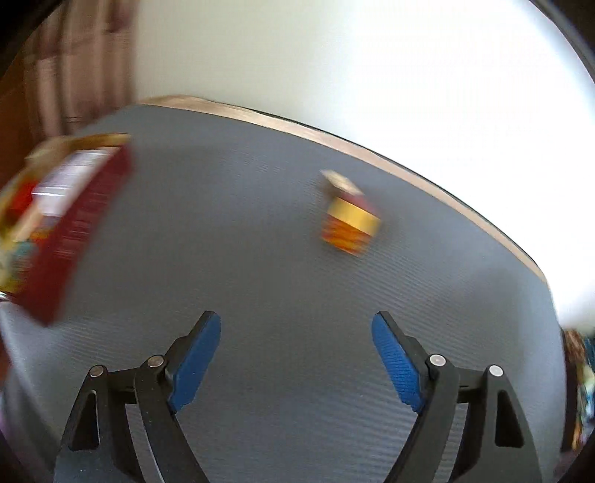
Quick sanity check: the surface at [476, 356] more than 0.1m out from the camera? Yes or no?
Yes.
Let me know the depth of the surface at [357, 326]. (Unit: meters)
Roughly 0.171m.
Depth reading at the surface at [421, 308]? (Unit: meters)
Roughly 0.193m.
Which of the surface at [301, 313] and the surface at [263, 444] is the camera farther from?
The surface at [301, 313].
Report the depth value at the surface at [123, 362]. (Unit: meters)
Roughly 0.111m.
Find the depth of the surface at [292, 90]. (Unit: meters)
Roughly 0.416m.
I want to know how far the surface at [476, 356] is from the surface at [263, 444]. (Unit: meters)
Roughly 0.214m.
